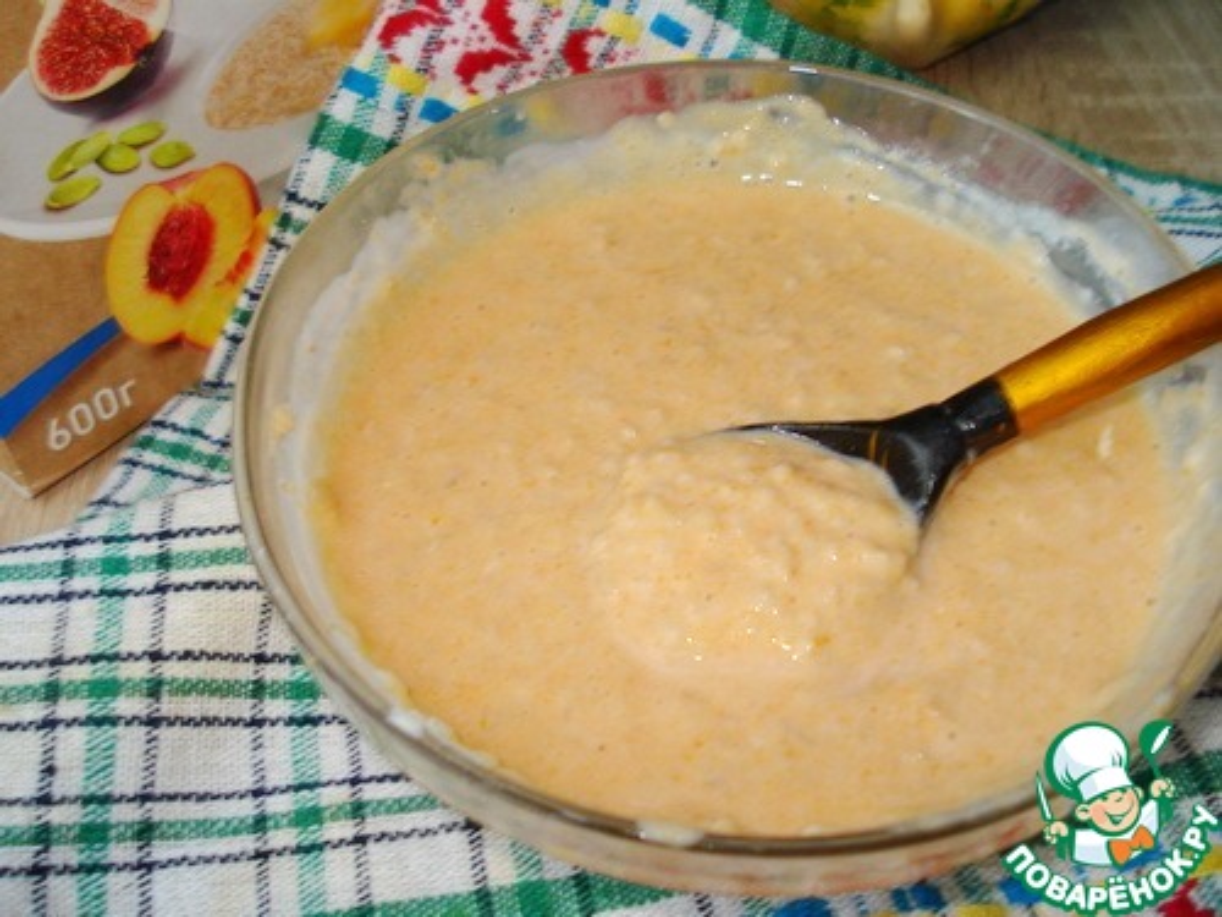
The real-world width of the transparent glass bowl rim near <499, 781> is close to 20.6 cm.
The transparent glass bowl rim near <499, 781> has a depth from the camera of 49.8 cm.
